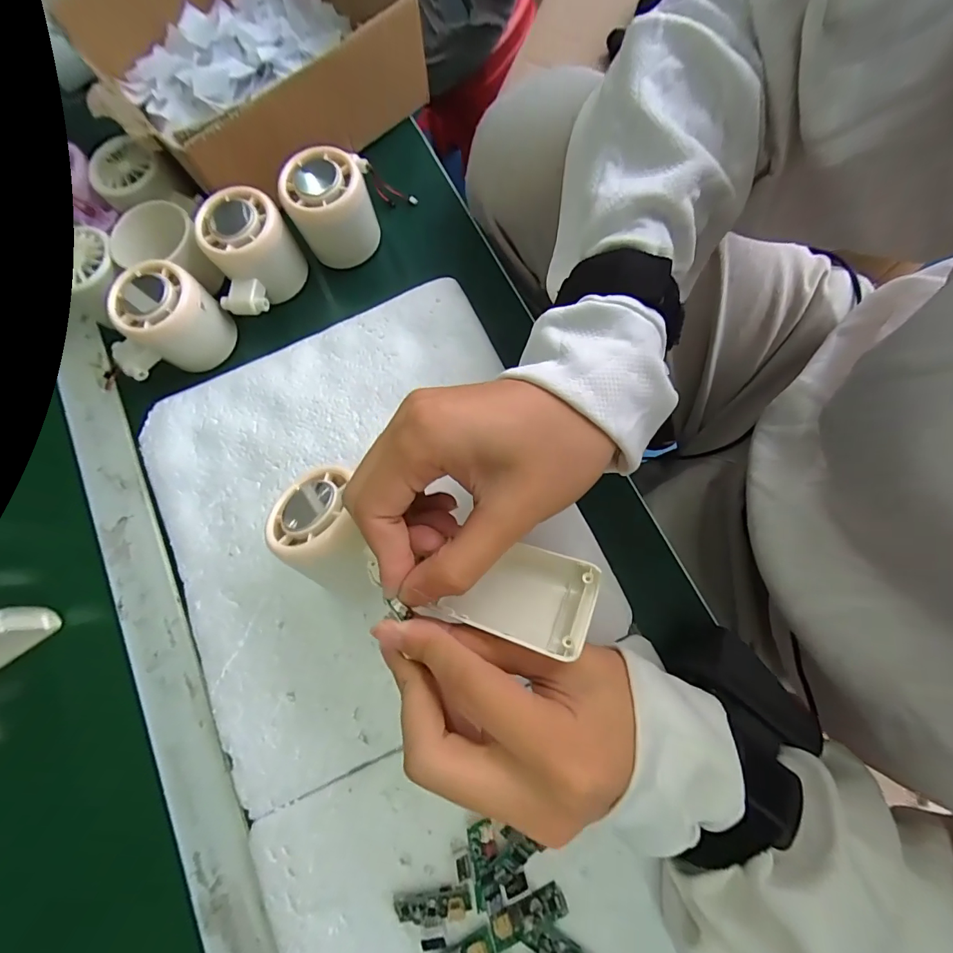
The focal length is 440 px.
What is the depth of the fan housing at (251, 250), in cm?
30.5
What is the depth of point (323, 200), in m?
0.287
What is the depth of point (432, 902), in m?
0.221
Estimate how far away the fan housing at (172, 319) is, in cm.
29.6
